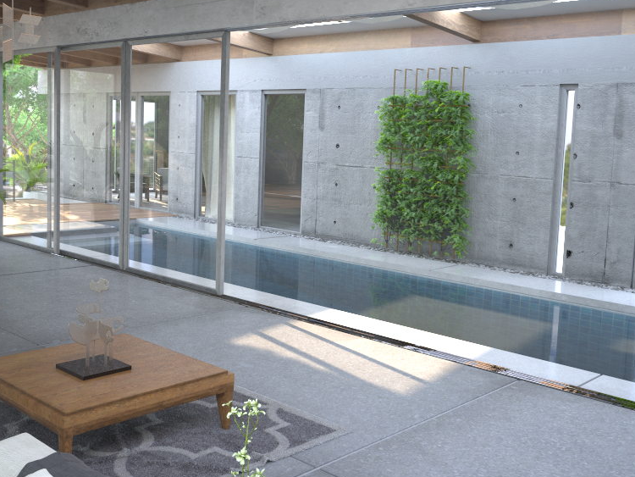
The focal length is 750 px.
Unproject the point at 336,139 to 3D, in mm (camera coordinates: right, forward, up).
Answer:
(310, 12156, 1612)

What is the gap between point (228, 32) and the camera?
7.57 m

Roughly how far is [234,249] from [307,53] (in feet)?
11.9

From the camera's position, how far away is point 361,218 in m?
11.9

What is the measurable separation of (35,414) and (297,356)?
2.44 meters

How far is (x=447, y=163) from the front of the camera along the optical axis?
10.5 meters

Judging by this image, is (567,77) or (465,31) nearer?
(567,77)

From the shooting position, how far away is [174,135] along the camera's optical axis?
8284mm

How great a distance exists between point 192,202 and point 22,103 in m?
3.91

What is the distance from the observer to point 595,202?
928cm

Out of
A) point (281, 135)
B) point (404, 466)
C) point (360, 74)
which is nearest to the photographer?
point (404, 466)

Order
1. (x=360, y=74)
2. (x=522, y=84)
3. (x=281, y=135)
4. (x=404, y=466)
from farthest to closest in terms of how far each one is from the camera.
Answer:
(x=281, y=135) > (x=360, y=74) > (x=522, y=84) > (x=404, y=466)

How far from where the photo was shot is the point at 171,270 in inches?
335

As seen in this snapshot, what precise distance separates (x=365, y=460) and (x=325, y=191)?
339 inches

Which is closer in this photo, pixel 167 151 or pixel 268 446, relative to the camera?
pixel 268 446

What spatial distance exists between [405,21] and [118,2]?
4.21m

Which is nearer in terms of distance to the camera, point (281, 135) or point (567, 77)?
point (567, 77)

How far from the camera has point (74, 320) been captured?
671cm

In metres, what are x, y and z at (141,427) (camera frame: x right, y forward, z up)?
(-1.00, 4.35, -1.08)

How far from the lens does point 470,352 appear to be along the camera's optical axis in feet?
20.1

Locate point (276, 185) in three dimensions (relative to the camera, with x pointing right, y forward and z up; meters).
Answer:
(-0.73, 13.30, 0.93)

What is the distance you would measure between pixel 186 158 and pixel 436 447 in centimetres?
491

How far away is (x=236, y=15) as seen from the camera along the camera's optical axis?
7241mm
